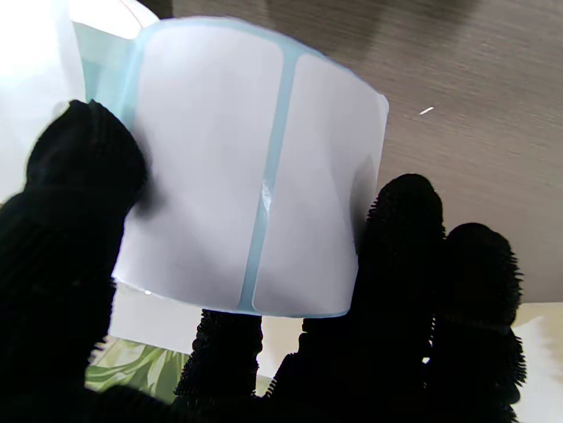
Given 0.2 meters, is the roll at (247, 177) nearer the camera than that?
Yes
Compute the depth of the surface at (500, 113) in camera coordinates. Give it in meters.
0.150 meters
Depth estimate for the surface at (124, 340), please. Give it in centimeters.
41.4 centimeters
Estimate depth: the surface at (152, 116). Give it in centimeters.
8.6 centimeters
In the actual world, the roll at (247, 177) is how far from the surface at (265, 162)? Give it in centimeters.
0.6 centimeters
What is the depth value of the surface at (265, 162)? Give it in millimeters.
85 millimeters
